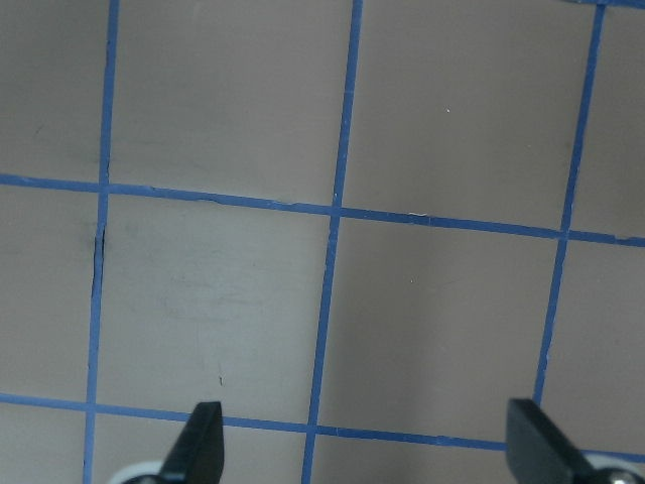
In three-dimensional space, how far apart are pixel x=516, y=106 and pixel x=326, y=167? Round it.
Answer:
About 20 centimeters.
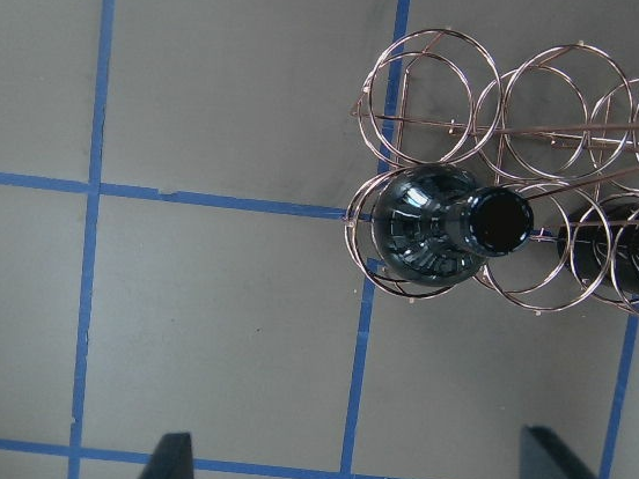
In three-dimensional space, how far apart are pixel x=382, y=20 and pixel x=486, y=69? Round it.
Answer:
About 10 centimeters.
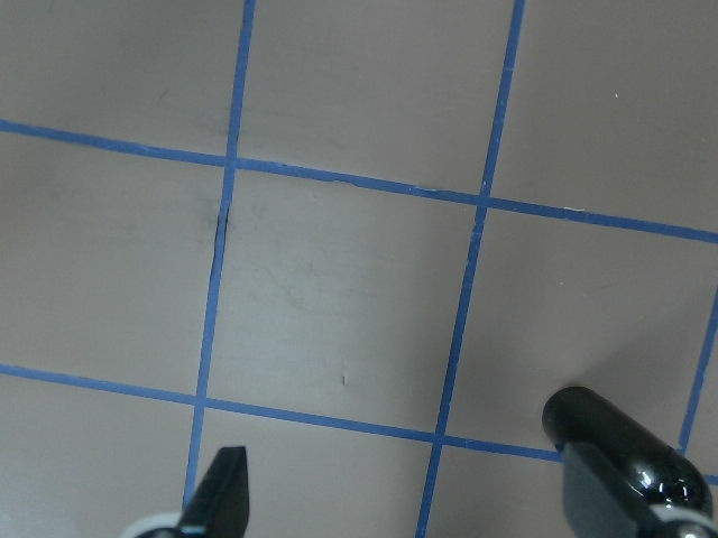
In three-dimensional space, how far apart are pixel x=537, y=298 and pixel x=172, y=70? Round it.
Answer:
About 41 centimeters.
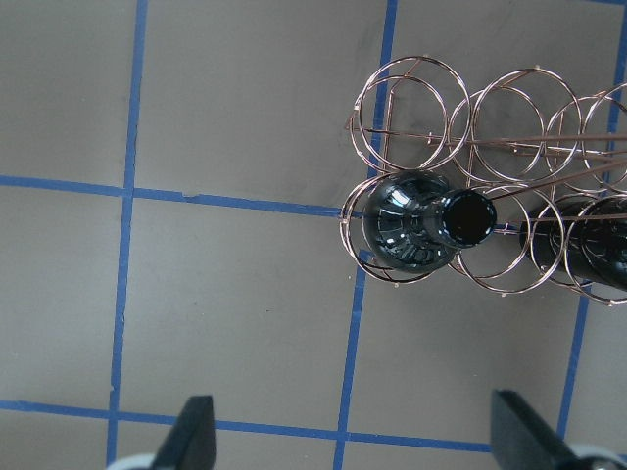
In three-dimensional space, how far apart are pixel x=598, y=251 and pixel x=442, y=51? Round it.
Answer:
About 24 centimeters.
